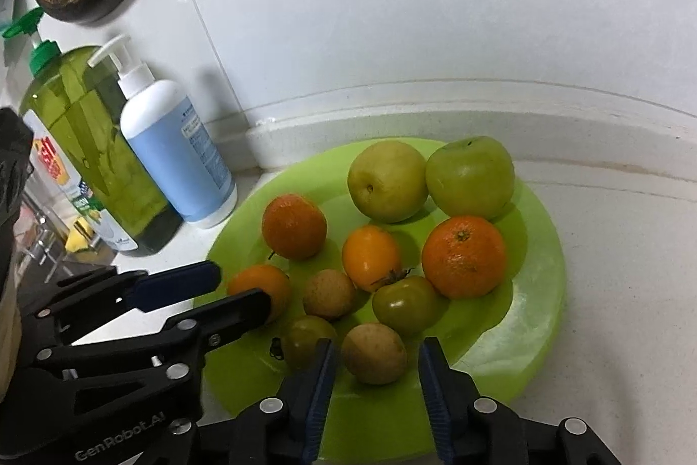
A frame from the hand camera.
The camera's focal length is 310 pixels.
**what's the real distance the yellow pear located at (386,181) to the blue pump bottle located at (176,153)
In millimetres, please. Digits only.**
161

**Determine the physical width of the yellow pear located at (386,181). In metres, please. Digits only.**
0.048

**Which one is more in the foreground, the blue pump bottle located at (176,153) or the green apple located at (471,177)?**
green apple

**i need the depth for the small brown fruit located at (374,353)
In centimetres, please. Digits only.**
12.4

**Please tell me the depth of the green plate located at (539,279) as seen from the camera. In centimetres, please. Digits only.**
14.0

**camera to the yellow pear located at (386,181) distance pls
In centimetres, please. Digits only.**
16.9

